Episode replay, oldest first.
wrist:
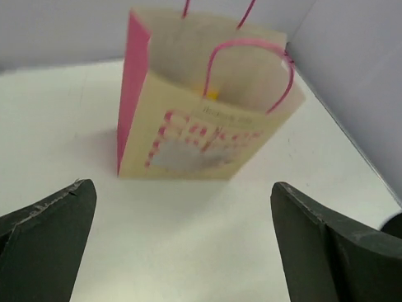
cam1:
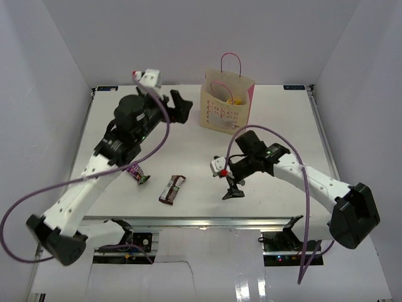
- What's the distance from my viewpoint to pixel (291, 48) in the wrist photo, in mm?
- Pixel (291, 48) in the wrist photo sits 934 mm from the camera.
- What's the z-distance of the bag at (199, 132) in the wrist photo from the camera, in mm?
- Along the camera's viewing axis, the bag at (199, 132) in the wrist photo is 408 mm out.
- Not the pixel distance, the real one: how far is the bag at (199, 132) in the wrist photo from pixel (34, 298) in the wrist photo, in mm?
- The straight-line distance between the bag at (199, 132) in the wrist photo and pixel (34, 298) in the wrist photo is 326 mm.
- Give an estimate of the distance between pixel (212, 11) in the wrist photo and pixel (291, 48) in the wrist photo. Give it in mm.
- The segment joining pixel (212, 11) in the wrist photo and pixel (291, 48) in the wrist photo has a length of 321 mm.
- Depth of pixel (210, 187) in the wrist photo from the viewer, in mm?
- The z-distance from the camera to pixel (210, 187) in the wrist photo is 594 mm.
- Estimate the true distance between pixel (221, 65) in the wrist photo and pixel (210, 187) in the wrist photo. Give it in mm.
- The estimated distance from pixel (210, 187) in the wrist photo to pixel (221, 65) in the wrist photo is 227 mm.
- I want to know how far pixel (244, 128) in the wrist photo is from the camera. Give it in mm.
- In camera coordinates, pixel (244, 128) in the wrist photo has a depth of 399 mm.
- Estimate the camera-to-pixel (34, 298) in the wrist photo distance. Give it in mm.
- Relative to the camera, pixel (34, 298) in the wrist photo sits at a depth of 93 mm.
